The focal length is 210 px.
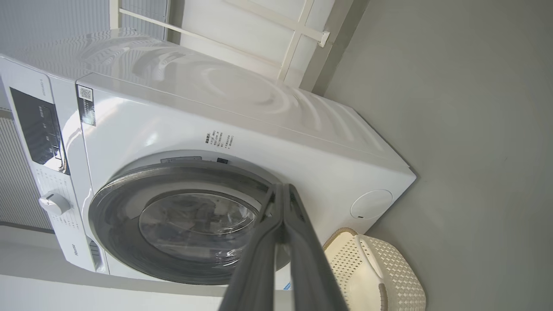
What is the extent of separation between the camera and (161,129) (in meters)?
0.320

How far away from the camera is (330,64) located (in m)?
1.014

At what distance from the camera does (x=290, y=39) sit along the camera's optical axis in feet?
3.524

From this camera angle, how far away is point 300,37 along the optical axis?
1.056 m

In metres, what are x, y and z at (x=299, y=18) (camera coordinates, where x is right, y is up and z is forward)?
(0.118, 0.650, 0.999)

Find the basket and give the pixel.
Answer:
[389,276]

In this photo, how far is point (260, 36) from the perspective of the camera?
1.055 metres

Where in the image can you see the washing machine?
(302, 142)

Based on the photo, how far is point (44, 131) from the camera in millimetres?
319

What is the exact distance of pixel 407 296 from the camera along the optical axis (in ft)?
1.122

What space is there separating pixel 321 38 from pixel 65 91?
41.02 inches

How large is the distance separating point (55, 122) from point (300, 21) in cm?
101.8

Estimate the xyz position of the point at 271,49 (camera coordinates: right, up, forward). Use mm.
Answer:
(-16, 545, 1094)

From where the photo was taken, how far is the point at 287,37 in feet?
3.505

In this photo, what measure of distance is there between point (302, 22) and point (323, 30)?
125mm
